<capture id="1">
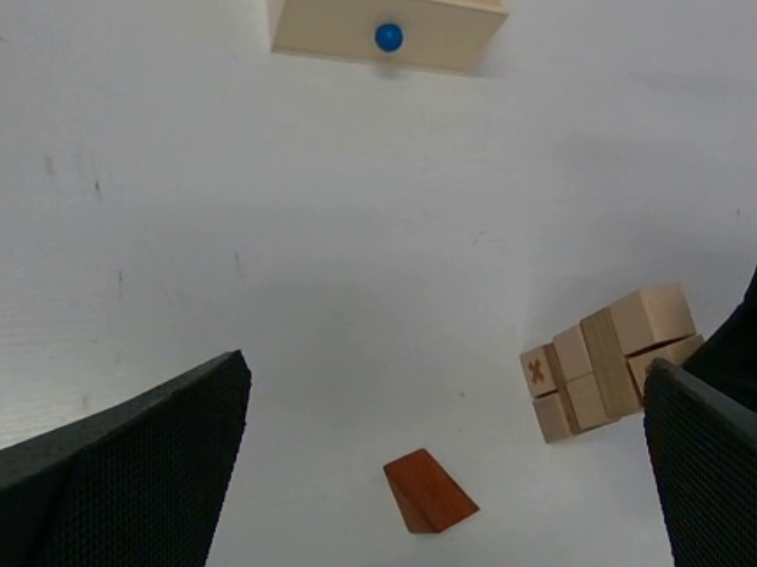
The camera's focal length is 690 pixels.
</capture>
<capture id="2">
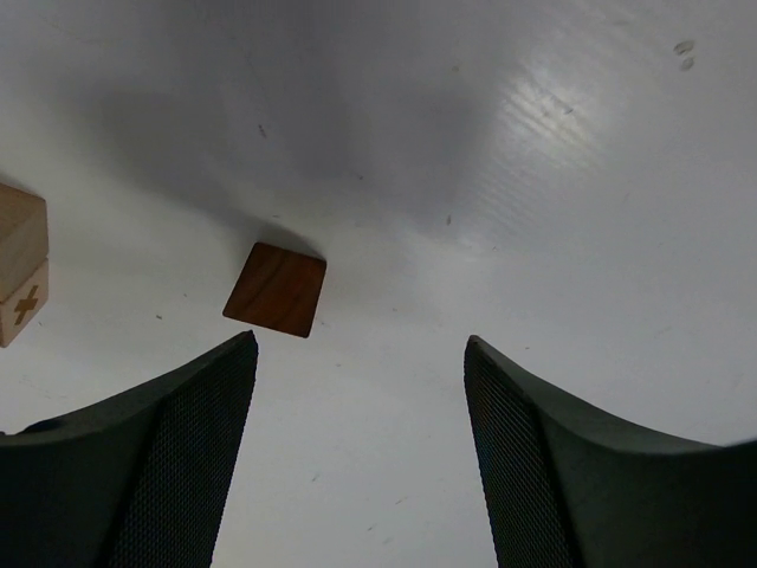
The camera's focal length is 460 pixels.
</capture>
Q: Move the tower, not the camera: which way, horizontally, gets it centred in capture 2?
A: right
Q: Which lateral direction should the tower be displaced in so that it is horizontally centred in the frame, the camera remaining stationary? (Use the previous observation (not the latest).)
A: left
